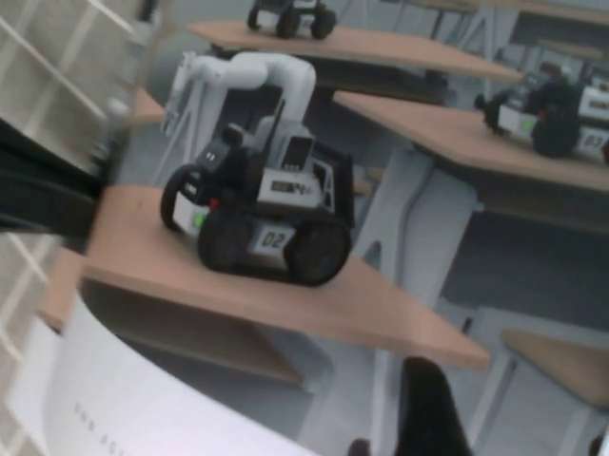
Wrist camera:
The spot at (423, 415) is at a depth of 9.1 centimeters.
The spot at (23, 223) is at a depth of 21.5 centimeters.
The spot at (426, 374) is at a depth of 10.4 centimeters.
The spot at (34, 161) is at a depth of 21.3 centimeters.
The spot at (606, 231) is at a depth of 14.9 centimeters.
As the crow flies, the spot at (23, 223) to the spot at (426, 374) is 17.0 centimeters.
